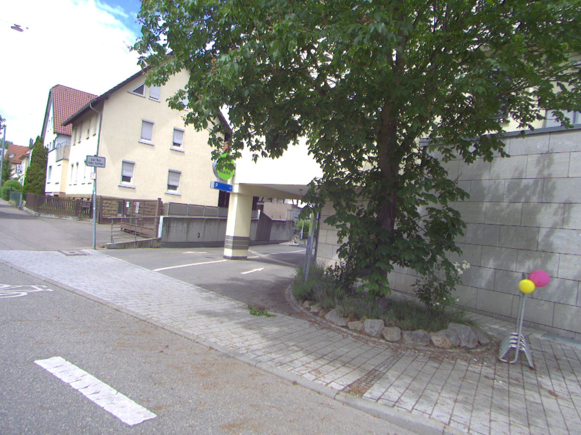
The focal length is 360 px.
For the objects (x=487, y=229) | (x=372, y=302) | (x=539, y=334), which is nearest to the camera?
(x=372, y=302)

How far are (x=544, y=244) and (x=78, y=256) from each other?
11.6 m

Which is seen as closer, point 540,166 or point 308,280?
point 308,280

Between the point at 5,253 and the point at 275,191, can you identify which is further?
the point at 275,191

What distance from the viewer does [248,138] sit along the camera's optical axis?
6.57 meters

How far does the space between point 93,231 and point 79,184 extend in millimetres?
11676

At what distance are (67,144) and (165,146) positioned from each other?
35.6 ft

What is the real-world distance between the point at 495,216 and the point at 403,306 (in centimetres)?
358

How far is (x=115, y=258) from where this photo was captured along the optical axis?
33.1ft

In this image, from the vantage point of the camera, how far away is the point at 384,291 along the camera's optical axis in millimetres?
6235

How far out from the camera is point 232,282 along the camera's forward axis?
29.6ft

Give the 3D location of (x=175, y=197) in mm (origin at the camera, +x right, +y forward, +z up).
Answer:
(-8530, 26041, 1430)

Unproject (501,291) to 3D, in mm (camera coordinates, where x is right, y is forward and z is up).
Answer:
(4857, 8544, -1662)

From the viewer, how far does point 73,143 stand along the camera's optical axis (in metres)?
29.0

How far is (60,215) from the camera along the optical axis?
71.4ft

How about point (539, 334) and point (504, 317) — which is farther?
point (504, 317)

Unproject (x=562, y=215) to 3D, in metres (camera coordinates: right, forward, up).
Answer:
(5.71, 7.90, 0.04)

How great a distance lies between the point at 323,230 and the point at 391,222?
688 cm

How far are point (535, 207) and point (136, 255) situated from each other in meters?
10.9

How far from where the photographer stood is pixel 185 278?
865 cm

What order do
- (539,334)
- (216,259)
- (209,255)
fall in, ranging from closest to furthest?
1. (539,334)
2. (216,259)
3. (209,255)

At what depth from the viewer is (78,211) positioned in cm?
2180

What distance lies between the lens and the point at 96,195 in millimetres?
22364
